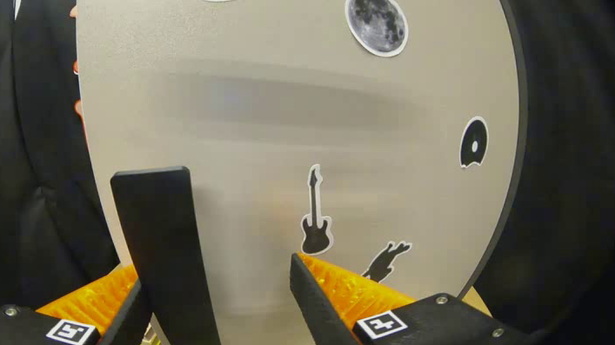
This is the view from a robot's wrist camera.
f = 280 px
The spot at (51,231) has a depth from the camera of 63.2cm.
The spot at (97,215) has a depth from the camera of 68.2cm.
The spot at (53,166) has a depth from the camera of 61.7cm.
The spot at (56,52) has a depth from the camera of 53.5cm.
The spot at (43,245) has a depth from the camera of 59.7cm.
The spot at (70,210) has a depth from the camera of 66.0cm.
